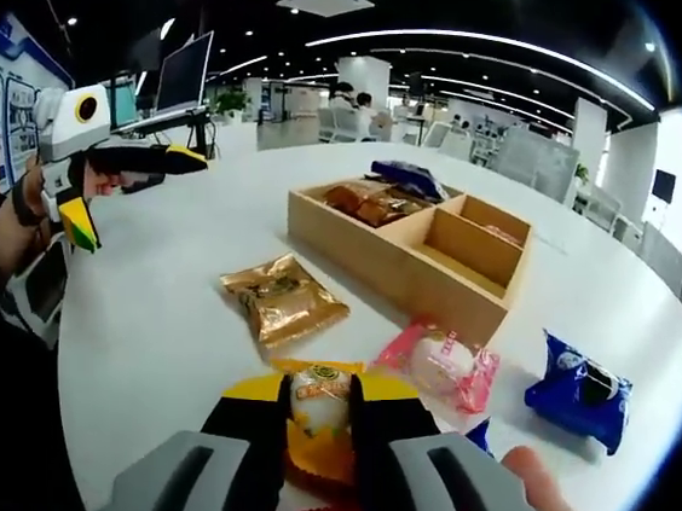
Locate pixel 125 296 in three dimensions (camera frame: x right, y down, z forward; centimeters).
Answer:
(-17.4, 3.3, 15.0)

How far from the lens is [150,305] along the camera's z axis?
149mm

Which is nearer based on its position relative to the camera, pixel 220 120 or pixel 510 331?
pixel 510 331

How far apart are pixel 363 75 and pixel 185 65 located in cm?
468.7

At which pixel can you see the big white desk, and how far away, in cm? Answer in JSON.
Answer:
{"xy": [166, 317], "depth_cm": 14.4}

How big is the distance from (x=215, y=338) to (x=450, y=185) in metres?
0.530

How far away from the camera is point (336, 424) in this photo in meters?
0.086

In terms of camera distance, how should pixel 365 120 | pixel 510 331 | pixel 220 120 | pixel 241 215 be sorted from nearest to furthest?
pixel 510 331
pixel 241 215
pixel 220 120
pixel 365 120

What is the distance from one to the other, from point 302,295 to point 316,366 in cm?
5.9

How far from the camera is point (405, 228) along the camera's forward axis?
0.680ft

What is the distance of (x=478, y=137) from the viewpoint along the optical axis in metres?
4.143

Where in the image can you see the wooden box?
(420, 248)

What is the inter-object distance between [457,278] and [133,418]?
199 millimetres

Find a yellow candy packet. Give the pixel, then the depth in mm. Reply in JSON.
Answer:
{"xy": [321, 417], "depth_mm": 87}

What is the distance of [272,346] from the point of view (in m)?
0.132

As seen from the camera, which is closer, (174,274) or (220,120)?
(174,274)

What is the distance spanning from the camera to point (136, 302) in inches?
5.82

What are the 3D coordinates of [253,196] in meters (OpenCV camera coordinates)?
(-0.123, -0.085, 0.340)

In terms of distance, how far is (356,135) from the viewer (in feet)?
9.699

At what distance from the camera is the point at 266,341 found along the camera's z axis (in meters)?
0.132
